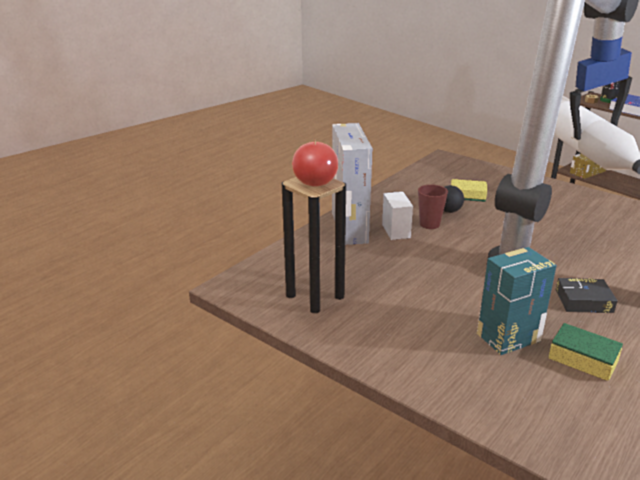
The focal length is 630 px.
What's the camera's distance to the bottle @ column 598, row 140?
1.38 m.
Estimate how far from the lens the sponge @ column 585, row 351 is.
1.01 m.
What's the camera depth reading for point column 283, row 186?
1.10 m.
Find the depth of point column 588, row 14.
1.27 m.
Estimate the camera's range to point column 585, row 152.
1.42 m.
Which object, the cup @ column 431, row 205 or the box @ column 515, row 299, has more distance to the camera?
The cup.
